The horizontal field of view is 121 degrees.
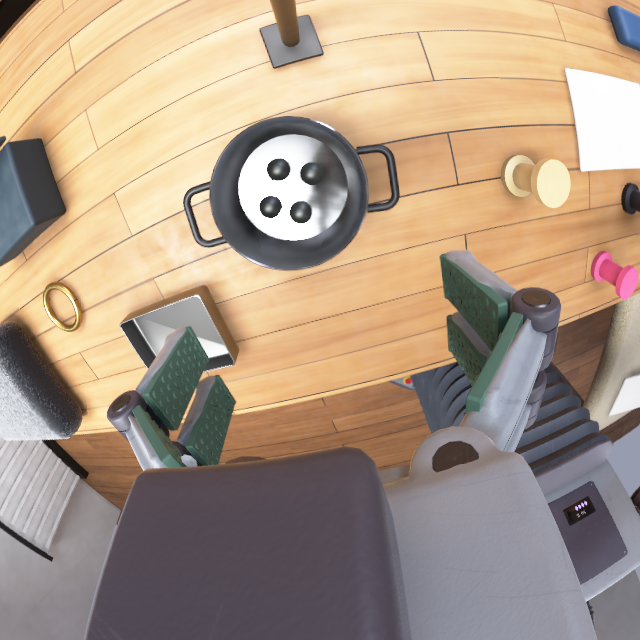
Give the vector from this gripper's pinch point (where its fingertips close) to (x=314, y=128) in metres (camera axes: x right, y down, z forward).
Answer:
(-0.008, -0.225, 0.162)

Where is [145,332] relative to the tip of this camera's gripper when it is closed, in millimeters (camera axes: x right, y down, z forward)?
(-327, 15, 367)

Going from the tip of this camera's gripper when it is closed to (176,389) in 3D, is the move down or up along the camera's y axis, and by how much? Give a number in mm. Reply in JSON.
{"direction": "down", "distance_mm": 19}

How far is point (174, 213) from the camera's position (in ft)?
1.315

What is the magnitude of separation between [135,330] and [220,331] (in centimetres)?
18.3

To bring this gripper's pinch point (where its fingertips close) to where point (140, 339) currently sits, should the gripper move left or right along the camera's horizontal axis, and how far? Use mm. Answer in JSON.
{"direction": "left", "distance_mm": 337}

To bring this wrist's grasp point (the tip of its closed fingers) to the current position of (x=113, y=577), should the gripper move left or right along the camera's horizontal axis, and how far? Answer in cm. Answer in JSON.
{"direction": "left", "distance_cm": 2.3}

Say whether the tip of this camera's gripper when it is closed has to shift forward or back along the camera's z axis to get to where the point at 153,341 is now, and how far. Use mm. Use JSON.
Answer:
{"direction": "forward", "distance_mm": 377}

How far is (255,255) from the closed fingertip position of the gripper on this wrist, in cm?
25.5

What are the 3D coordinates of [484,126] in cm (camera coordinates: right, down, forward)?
(24.2, -28.4, 33.8)

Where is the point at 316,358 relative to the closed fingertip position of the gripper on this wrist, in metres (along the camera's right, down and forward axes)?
(-0.008, 0.060, 0.404)

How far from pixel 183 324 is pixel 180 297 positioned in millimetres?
72

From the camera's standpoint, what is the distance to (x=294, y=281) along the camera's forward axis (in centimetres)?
46.4

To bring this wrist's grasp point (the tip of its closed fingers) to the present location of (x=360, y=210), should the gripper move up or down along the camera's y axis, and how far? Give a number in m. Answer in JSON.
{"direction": "up", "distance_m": 0.136}

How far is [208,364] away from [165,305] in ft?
0.453

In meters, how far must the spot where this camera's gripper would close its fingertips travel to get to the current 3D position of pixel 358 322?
0.373

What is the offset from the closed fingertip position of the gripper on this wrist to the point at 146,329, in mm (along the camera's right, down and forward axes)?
(-323, 9, 364)

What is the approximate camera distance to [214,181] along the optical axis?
306 mm

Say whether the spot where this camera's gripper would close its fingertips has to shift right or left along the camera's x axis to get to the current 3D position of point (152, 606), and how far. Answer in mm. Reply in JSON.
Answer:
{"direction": "left", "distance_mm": 17}

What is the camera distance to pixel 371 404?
1645 millimetres
